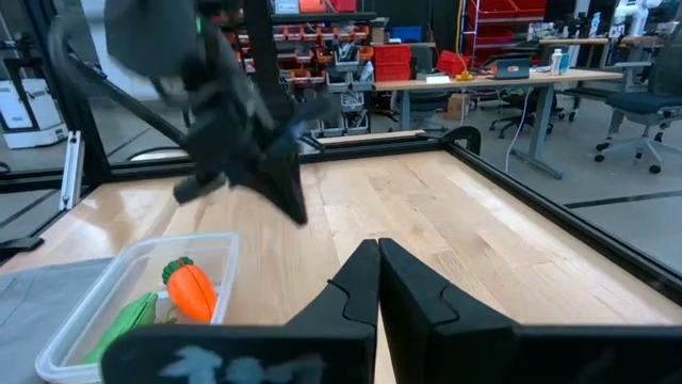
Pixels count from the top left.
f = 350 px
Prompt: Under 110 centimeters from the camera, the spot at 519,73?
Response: no

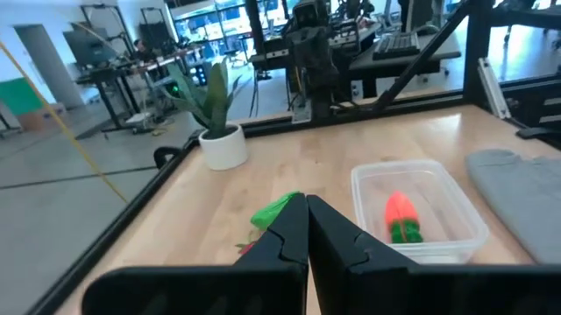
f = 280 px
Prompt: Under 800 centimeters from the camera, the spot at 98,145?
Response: yes

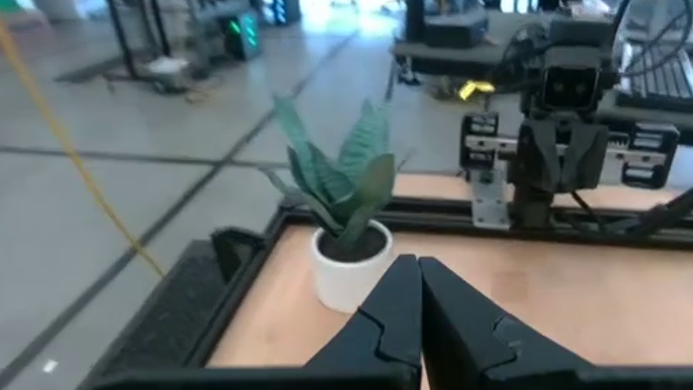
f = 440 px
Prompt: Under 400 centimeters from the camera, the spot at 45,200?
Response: yes

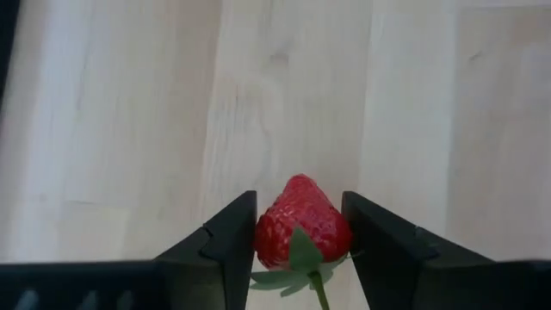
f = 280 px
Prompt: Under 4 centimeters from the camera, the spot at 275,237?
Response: no

